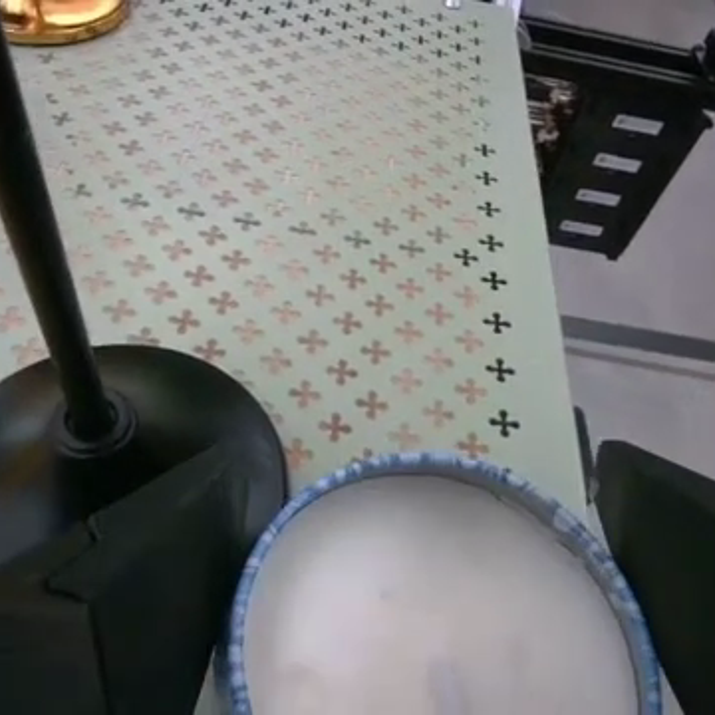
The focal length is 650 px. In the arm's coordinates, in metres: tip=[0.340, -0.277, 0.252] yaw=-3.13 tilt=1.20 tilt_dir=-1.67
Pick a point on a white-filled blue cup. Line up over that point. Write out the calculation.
White-filled blue cup: pixel (435, 594)
Where the gripper would land: (427, 475)
Gap right in the picture ~ 0.001 m
Gap up in the picture ~ -0.021 m
Picture right, in the arm's axes = (cos(yaw), sin(yaw)) = (cos(-3.13), sin(-3.13)) = (-1.000, -0.012)
Picture up, in the arm's axes = (-sin(yaw), cos(yaw)) = (0.012, -1.000)
Move = gap right * picture right + gap up * picture up = 0.001 * (-1.000, -0.012) + (-0.021) * (0.012, -1.000) = (-0.001, 0.021) m
Target = tip + move = (0.340, -0.277) + (-0.001, 0.021) = (0.339, -0.256) m
Length of the move = sqrt((-0.001)**2 + 0.021**2) = 0.021 m
Lined up before the move (within 0.02 m)? 0.021 >= 0.02, so no
